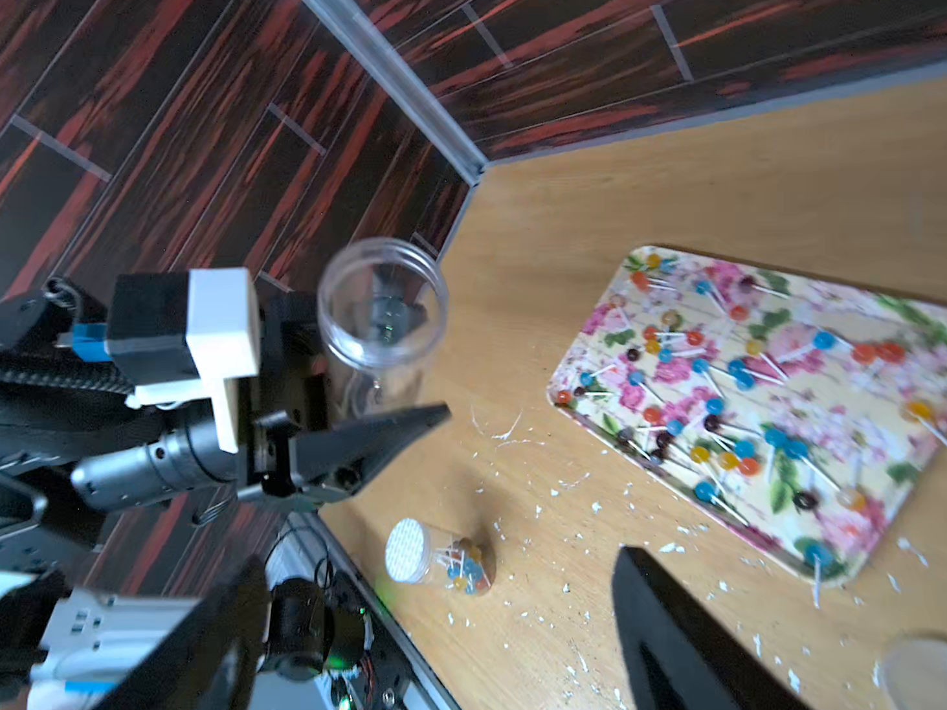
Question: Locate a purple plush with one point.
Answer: This image doesn't seem to have a purple plush in it.

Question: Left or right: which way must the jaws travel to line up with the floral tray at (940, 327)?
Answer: Right.

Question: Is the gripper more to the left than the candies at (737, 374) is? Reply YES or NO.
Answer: YES.

